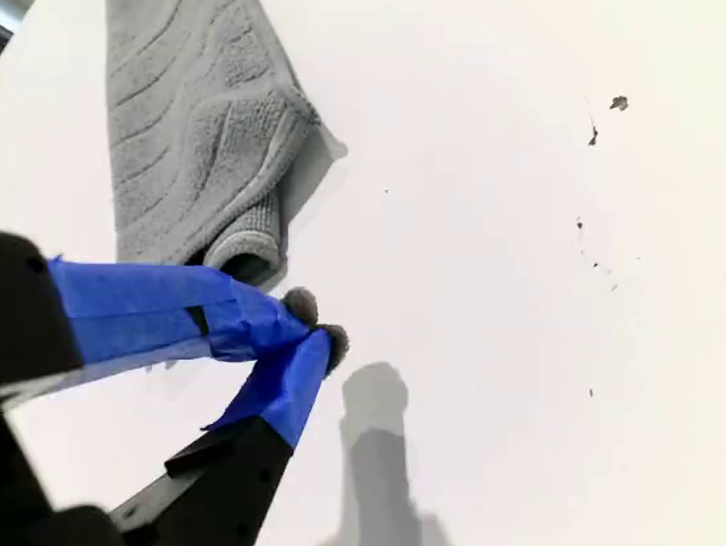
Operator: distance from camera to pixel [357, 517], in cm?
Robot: 14.8 cm
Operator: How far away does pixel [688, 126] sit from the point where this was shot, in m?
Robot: 0.120 m
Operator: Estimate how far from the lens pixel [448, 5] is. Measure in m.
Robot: 0.177 m
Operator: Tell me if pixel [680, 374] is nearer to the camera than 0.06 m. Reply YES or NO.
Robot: NO
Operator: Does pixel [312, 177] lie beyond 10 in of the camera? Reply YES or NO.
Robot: NO
